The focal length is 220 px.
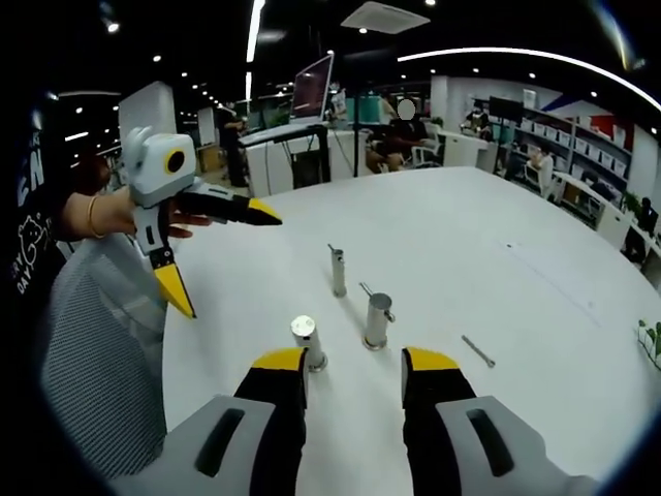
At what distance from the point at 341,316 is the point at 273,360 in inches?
6.14

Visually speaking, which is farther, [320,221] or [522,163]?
[522,163]

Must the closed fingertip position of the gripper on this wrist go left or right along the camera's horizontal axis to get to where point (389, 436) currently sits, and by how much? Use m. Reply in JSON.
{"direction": "right", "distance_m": 0.034}

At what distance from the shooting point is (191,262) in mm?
327

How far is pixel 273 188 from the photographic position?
76.73 inches

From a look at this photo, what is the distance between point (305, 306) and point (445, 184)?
1.960 feet

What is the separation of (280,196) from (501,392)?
0.598 m

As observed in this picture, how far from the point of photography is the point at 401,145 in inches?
85.72

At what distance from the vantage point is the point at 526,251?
0.325 meters

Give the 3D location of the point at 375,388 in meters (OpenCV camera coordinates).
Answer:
(0.028, 0.123, 0.171)

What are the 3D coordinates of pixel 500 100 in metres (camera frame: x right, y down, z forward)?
(2.626, -2.561, 2.275)

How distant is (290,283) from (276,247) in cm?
9.8

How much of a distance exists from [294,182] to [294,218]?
1721mm

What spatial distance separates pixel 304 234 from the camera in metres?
0.391

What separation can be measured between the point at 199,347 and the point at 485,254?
446mm

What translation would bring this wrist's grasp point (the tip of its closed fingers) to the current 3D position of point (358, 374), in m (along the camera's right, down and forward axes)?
(0.010, 0.052, 0.057)

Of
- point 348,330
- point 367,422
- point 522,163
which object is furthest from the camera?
point 522,163

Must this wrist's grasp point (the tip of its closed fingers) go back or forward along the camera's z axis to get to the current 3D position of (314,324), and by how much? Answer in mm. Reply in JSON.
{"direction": "forward", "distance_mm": 33}

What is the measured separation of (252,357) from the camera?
19.6cm

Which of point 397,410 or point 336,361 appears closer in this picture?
point 397,410

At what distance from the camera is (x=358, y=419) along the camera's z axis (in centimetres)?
14.7

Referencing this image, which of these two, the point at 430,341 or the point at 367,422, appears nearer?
the point at 367,422

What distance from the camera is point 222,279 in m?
0.293

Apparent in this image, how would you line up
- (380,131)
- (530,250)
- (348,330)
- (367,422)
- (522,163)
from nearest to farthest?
(367,422) < (348,330) < (530,250) < (380,131) < (522,163)

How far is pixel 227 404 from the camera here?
5.2 centimetres

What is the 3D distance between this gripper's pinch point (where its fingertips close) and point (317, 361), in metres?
0.072

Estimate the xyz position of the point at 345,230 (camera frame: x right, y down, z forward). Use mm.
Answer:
(2, -40, 395)
